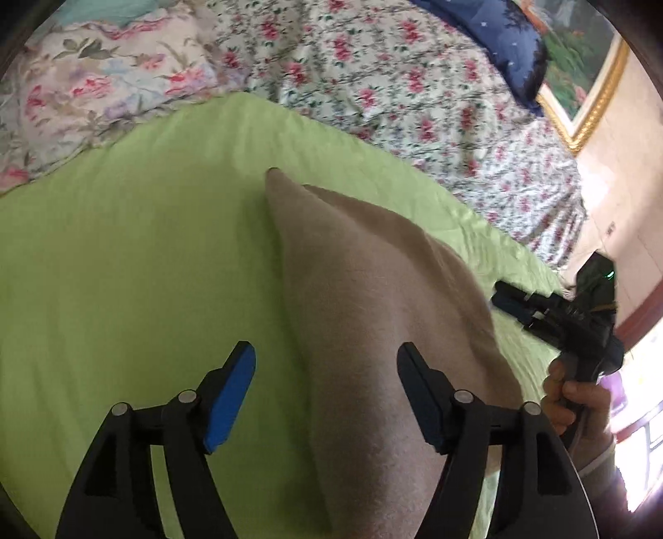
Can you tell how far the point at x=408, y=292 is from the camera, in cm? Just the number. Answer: 21.1
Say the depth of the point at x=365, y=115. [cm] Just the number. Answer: 43.6
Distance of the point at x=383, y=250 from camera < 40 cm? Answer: yep
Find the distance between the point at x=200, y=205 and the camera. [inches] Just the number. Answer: 8.9
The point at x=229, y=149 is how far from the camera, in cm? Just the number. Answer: 28.7
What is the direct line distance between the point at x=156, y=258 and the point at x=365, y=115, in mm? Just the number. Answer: 460
